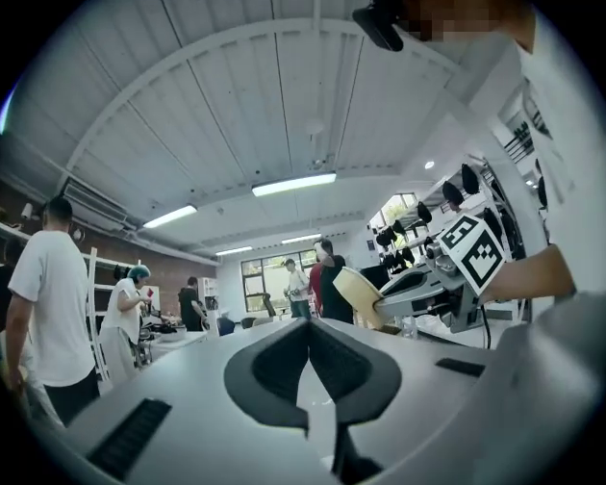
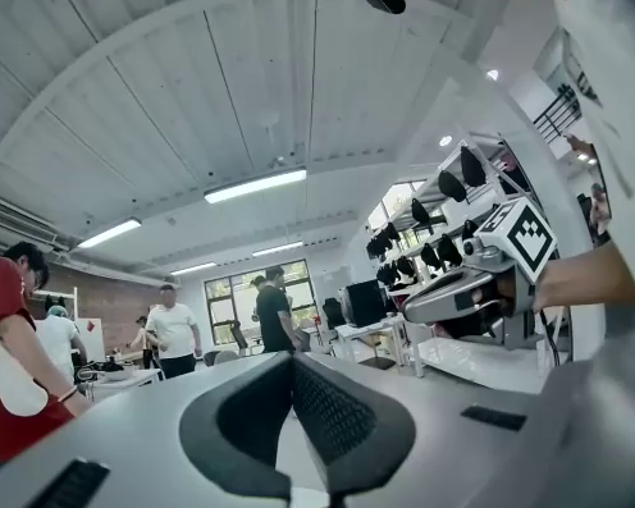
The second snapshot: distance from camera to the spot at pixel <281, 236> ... 14.2 ft
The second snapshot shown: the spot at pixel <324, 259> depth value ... 19.7 ft
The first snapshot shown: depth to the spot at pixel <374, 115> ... 4.6 ft
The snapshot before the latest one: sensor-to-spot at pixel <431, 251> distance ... 0.6 ft
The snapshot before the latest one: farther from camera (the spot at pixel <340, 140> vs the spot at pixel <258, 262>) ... The spot at pixel <258, 262>
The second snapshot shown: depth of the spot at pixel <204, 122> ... 4.7 ft
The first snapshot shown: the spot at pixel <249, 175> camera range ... 7.1 ft
